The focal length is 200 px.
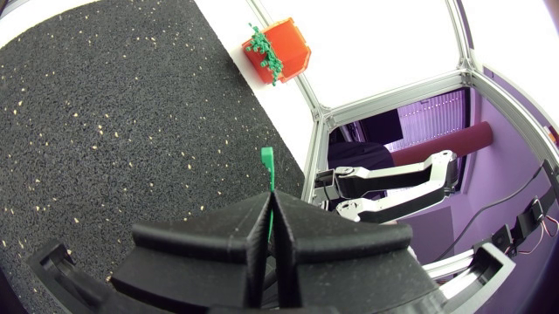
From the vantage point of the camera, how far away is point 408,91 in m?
0.65

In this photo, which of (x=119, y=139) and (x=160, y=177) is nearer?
(x=119, y=139)

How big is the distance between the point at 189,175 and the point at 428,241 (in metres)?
3.33

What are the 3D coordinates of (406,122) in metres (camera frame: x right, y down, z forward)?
(1.966, -0.290, 2.388)

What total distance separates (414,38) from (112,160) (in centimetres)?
91.7

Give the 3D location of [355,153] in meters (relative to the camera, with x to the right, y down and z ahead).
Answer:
(0.482, 0.066, 1.068)

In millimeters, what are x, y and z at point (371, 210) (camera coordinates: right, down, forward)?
(180, 122, 308)

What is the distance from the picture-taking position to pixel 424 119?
224.1cm

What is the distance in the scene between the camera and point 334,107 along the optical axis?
32.64 inches

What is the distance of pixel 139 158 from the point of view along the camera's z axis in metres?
0.19

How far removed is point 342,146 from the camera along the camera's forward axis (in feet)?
3.77

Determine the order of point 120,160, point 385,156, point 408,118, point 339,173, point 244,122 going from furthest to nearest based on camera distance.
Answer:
point 408,118, point 385,156, point 339,173, point 244,122, point 120,160

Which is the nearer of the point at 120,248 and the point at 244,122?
the point at 120,248

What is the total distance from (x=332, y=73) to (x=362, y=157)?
52.7cm

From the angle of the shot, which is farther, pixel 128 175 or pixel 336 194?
pixel 336 194

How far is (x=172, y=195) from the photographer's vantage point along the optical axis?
21.9 centimetres

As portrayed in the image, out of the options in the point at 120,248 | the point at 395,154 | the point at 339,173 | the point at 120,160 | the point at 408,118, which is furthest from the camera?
the point at 408,118

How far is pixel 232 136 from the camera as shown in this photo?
1.139ft

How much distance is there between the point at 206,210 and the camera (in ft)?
0.84

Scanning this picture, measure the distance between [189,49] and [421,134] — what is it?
10.430ft

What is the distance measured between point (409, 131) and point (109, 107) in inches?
125.14

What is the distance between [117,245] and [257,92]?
0.43 metres

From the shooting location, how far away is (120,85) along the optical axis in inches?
7.33
